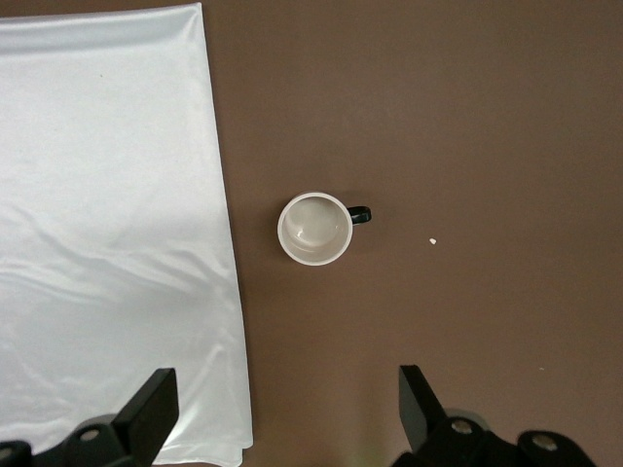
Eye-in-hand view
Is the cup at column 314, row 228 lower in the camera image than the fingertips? no
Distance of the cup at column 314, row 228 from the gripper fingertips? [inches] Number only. 15.8
